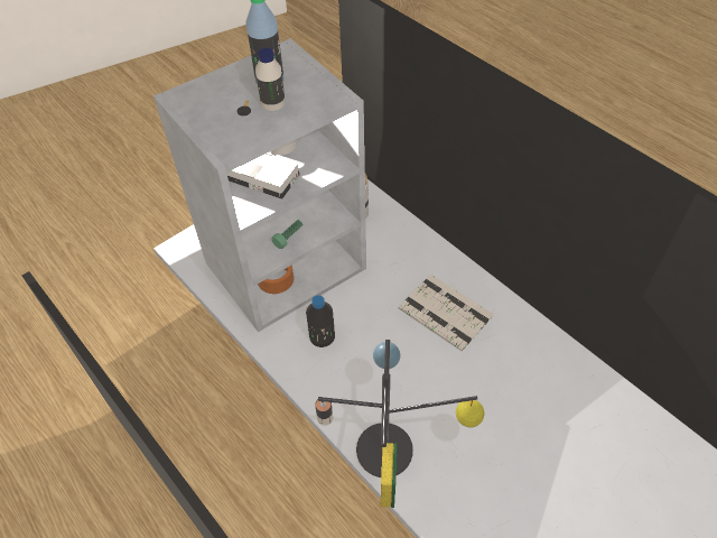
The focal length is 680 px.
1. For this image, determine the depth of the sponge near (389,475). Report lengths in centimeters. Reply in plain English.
Close to 114 cm.
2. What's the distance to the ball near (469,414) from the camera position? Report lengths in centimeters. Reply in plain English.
The ball near (469,414) sits about 133 cm away.
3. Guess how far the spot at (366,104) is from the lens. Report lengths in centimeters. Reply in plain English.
202 cm, roughly.
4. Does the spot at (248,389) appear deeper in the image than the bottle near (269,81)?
Yes
